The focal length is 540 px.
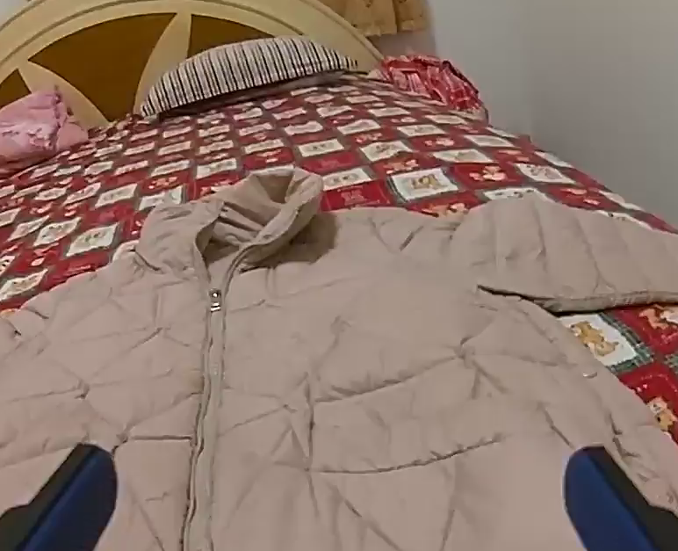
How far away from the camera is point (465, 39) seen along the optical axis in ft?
6.256

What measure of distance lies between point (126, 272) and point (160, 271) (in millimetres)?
43

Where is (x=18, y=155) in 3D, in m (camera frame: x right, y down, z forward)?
(-0.907, -0.347, 1.313)

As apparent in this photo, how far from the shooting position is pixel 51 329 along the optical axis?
45.2 centimetres

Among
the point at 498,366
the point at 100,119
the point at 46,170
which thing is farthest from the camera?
the point at 100,119

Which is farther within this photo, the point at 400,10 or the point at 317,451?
the point at 400,10

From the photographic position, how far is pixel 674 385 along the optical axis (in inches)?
11.65

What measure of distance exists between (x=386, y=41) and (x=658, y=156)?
40.78 inches

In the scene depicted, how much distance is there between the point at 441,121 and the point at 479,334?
0.809 meters

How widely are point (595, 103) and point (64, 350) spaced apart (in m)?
1.819

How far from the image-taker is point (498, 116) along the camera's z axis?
2072 mm

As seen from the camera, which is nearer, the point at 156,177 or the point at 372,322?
the point at 372,322

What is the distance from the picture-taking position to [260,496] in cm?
23.7

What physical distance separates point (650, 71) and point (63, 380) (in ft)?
5.445

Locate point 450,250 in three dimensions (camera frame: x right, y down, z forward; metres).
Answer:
(0.095, -0.021, 0.458)

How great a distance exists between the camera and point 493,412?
0.249 meters

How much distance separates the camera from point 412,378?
29.9 cm

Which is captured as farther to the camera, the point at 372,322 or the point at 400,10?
the point at 400,10

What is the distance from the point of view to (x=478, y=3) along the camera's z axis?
6.067 feet

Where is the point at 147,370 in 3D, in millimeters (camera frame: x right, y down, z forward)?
(-142, 70, 378)

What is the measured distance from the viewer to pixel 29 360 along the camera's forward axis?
401 millimetres

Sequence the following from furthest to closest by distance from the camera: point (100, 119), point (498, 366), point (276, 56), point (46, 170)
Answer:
point (100, 119), point (276, 56), point (46, 170), point (498, 366)

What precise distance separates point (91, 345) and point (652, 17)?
5.287 ft
